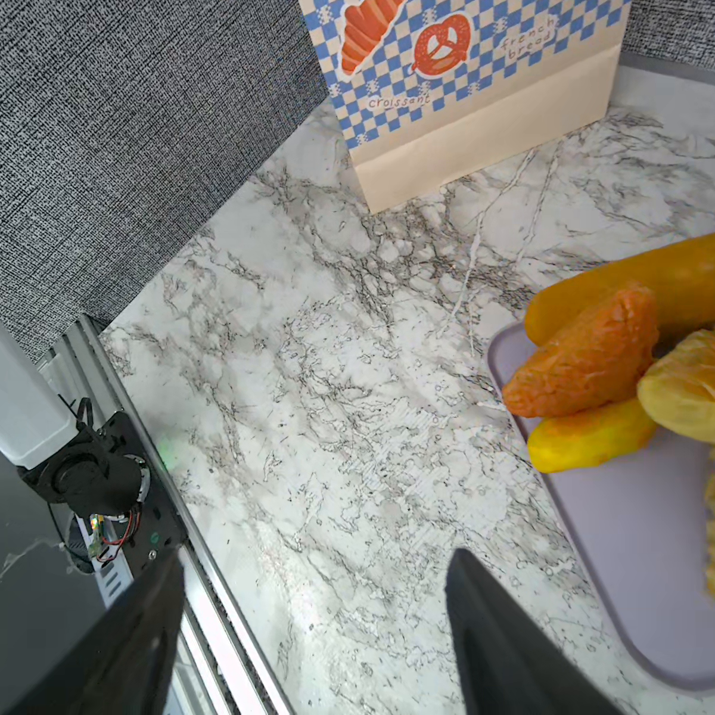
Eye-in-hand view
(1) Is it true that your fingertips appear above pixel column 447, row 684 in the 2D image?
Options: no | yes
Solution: yes
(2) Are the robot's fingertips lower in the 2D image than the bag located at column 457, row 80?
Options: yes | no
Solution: yes
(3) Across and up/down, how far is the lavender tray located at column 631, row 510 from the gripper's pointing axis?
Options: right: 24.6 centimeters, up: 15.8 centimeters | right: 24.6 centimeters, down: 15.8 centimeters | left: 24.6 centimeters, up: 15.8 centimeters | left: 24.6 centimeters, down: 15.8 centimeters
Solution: right: 24.6 centimeters, down: 15.8 centimeters
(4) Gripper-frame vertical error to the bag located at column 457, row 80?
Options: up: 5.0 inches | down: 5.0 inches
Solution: up: 5.0 inches
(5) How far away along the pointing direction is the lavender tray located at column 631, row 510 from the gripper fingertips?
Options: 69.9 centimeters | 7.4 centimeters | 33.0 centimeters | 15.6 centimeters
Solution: 15.6 centimeters
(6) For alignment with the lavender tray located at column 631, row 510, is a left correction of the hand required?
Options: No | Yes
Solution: No
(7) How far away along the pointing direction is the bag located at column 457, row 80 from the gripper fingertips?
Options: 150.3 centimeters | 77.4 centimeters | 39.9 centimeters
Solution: 39.9 centimeters
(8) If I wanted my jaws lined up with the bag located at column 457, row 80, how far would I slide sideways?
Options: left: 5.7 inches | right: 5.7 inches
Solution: right: 5.7 inches
